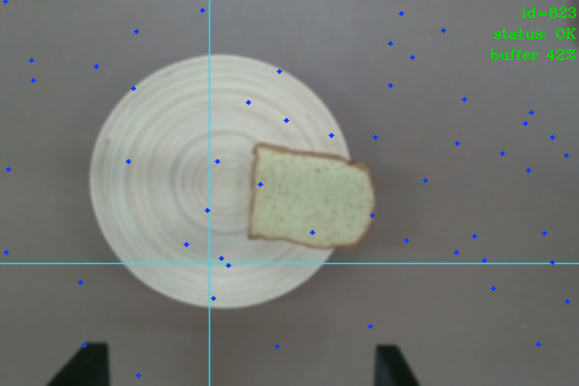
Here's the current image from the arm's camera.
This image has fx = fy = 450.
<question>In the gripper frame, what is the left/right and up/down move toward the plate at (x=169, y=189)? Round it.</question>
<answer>left 4 inches; up 1 inch</answer>
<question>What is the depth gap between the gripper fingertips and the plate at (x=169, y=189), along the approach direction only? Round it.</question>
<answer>15 inches</answer>
